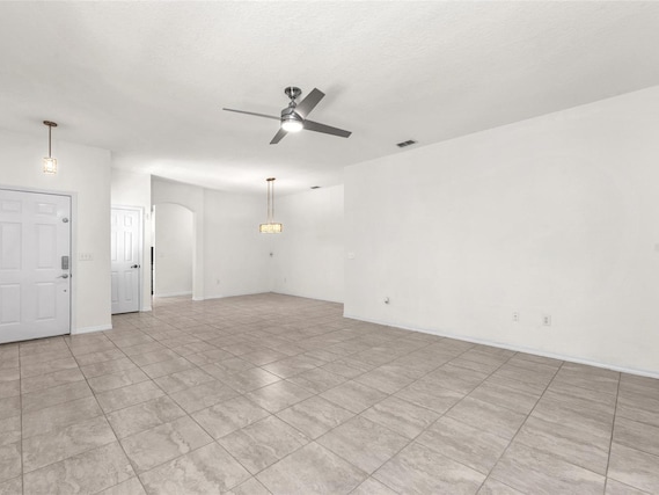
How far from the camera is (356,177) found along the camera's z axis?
238 inches

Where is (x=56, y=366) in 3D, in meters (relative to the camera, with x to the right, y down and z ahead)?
(-3.06, 1.33, 3.54)

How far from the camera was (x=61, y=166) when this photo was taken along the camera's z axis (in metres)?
4.70

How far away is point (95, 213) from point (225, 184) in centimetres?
313

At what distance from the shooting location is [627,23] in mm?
2355

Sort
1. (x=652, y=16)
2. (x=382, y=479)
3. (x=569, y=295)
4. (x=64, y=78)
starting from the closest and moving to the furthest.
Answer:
1. (x=382, y=479)
2. (x=652, y=16)
3. (x=64, y=78)
4. (x=569, y=295)

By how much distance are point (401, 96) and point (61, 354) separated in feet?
16.7

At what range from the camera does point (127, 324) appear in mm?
5548

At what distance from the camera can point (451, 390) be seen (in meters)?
3.00

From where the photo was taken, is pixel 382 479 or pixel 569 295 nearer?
pixel 382 479

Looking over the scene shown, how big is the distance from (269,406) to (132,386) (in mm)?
1421

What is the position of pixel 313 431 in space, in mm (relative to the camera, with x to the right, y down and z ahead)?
(-118, 1327, 2307)

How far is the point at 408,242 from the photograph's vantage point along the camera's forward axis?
526 centimetres

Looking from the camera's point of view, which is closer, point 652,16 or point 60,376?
point 652,16

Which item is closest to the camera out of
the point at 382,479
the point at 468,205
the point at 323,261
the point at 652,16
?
the point at 382,479

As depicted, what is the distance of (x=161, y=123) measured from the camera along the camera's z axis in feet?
13.2

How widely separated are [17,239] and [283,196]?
5.98 m

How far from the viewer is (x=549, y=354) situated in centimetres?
387

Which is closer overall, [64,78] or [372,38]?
[372,38]

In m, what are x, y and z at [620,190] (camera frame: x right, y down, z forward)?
(3.09, -0.60, 3.45)

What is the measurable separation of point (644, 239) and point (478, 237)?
1.63 metres

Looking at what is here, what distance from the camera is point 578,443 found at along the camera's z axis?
220cm

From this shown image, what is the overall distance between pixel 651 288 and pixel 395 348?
2.74m
